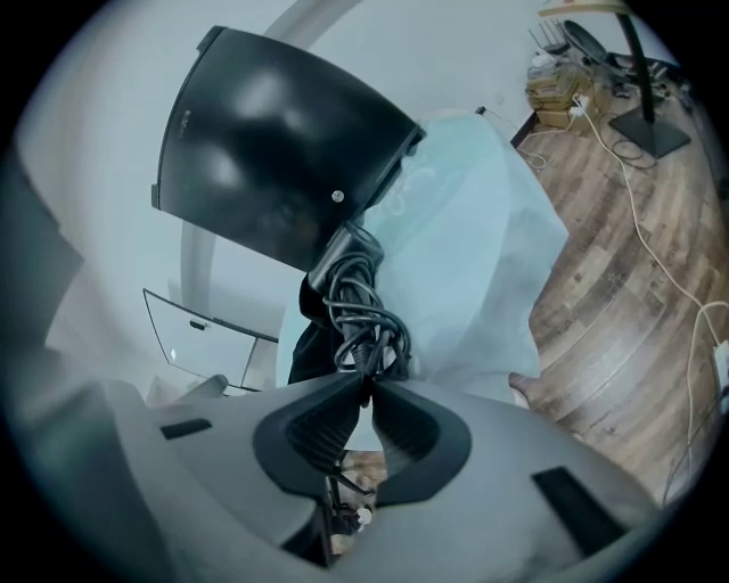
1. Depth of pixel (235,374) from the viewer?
~1330 millimetres
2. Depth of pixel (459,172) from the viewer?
~169 millimetres
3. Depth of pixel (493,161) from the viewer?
~131 millimetres
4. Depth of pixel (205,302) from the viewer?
~1115 millimetres
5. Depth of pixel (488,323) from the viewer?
~111 millimetres
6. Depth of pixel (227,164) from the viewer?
~221 millimetres
